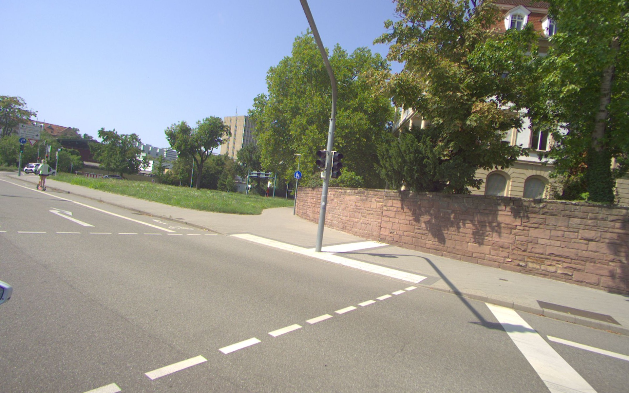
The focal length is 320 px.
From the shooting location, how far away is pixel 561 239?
9738 mm

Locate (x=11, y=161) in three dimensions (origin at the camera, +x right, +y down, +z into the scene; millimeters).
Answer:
(-64709, -8982, 68736)

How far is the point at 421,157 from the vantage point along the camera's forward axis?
11.4 m

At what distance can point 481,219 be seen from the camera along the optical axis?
11.3 metres

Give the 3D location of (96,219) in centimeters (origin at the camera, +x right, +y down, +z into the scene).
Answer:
(-759, 47, 1118)

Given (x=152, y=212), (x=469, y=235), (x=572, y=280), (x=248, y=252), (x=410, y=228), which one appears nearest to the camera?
(x=248, y=252)

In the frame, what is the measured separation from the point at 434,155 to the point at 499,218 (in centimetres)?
297

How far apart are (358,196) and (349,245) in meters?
4.11

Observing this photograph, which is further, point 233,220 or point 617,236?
point 233,220

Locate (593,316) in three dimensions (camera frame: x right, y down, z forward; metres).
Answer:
(5.55, 2.14, 6.47)

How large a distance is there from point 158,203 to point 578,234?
2037 centimetres

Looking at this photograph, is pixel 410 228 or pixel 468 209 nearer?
pixel 468 209

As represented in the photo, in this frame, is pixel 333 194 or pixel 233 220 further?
pixel 333 194

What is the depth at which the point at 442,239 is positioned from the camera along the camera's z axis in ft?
40.3

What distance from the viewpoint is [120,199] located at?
65.0 ft

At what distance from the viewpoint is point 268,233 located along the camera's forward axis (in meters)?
13.3

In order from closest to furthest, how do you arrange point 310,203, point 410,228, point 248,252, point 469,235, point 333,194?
point 248,252 < point 469,235 < point 410,228 < point 333,194 < point 310,203

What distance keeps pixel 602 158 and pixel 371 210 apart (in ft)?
27.3

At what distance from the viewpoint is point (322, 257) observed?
9524 millimetres

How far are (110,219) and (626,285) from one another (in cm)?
1630

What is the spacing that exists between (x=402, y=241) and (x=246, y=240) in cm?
652

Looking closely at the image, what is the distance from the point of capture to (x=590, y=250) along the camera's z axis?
30.4ft

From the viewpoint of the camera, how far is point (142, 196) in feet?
72.0
